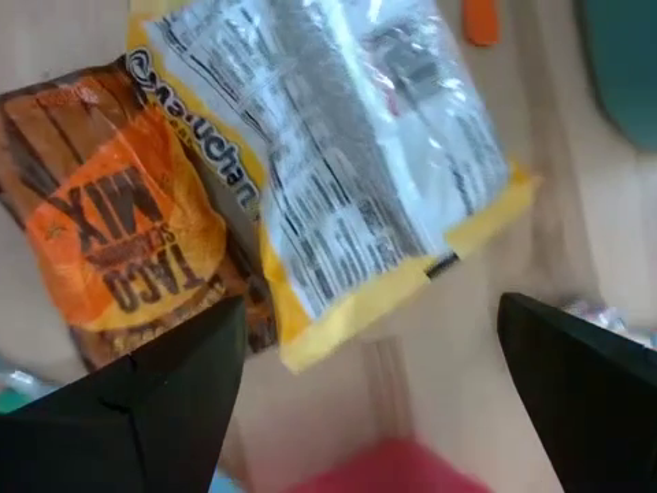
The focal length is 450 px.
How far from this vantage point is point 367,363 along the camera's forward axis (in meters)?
0.197

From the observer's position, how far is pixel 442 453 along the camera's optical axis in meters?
0.204

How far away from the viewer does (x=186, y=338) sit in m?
0.082

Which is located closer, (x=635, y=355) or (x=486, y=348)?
(x=635, y=355)

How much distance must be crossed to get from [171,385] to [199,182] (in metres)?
0.115

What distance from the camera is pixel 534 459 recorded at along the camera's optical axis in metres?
0.212

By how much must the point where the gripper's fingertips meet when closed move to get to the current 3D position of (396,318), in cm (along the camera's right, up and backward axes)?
(1.6, -1.4, -8.9)

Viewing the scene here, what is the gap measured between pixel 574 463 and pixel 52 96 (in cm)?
17.3

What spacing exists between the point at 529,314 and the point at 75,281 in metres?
0.153

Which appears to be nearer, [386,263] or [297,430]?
[386,263]

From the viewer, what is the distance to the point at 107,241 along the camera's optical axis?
0.164m

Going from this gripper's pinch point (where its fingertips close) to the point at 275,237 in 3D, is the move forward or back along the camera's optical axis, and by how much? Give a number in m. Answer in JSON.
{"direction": "forward", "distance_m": 0.043}

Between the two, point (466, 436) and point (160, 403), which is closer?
point (160, 403)

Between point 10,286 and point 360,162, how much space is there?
14.1cm

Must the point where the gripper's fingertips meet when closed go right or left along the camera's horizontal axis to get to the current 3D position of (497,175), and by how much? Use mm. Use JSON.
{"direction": "right", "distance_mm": 51}

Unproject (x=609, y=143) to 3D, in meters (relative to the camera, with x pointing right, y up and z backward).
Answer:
(0.137, 0.050, -0.211)

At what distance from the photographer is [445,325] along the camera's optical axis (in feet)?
0.661

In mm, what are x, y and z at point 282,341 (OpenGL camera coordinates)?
(-16, -34, -160)

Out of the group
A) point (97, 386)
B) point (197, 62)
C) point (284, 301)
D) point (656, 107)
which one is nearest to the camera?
point (97, 386)

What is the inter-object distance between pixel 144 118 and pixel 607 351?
0.154 metres

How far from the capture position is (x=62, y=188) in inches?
6.02

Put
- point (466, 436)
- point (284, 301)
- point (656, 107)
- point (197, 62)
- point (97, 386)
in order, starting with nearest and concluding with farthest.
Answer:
point (97, 386) → point (197, 62) → point (284, 301) → point (656, 107) → point (466, 436)

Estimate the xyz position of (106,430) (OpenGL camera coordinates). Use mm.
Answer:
(-27, -22, -54)

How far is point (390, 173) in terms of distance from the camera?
0.154 meters

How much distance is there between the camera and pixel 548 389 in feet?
0.295

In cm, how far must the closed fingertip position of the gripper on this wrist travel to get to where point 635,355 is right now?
5.2

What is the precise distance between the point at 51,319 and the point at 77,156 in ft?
0.222
